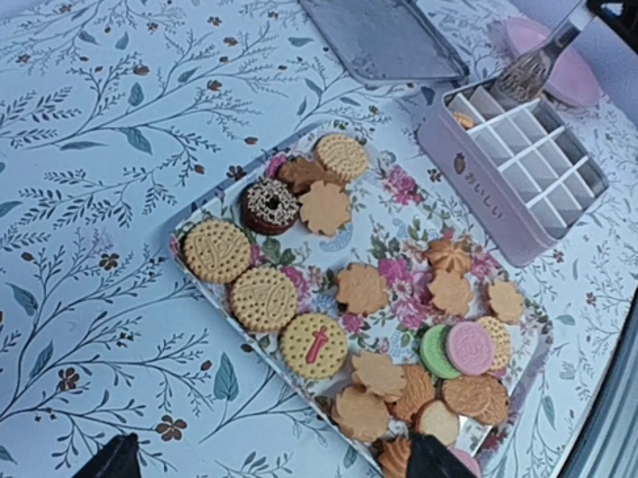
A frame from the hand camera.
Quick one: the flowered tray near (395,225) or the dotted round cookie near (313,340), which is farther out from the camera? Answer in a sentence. My answer is the flowered tray.
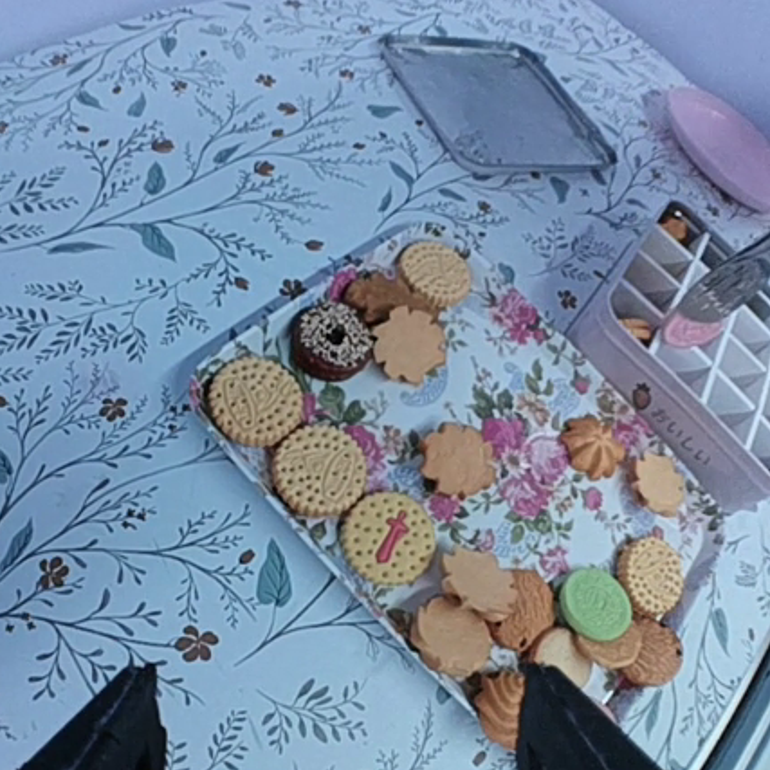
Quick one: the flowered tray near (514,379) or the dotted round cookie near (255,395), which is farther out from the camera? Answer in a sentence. My answer is the flowered tray.
